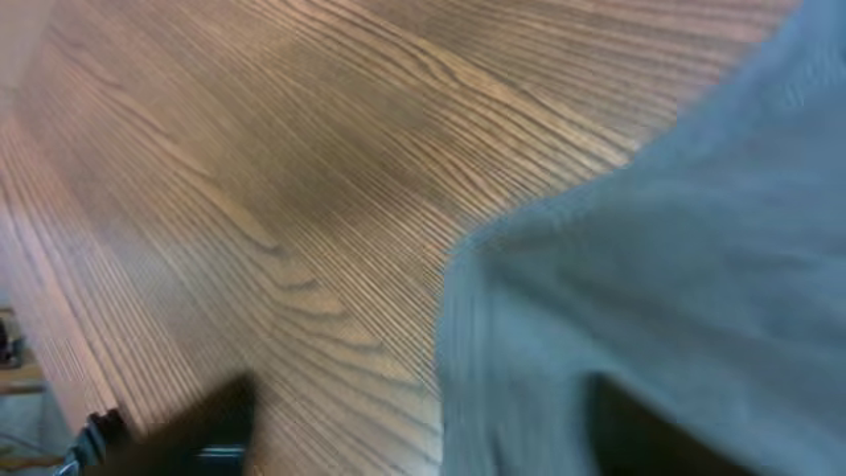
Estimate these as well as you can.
Input: Please find the distance between the cloth near (656, 279) and the gripper's fingertips.
Output: About 0.145 m
